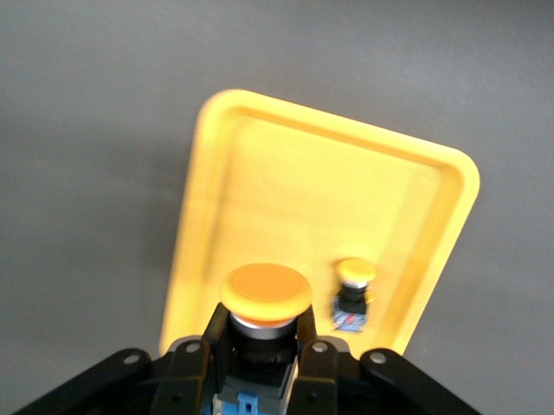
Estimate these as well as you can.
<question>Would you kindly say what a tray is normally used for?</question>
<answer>Holding or carrying things.</answer>
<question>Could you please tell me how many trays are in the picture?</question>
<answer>There is one tray in the picture.</answer>
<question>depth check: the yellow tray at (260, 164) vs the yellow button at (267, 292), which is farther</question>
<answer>The yellow tray is farther.</answer>
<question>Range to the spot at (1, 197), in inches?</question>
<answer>Around 15.1 inches.</answer>
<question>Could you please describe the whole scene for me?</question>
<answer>A yellow tray with rounded corners lies on a plain grey surface. A small part with a round yellow cap and a dark body is in the tray, and a larger, similar-looking one is nearer the camera, between the black gripper fingers.</answer>
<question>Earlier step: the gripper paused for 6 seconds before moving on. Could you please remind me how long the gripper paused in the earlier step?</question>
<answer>The gripper paused for 6 seconds.</answer>
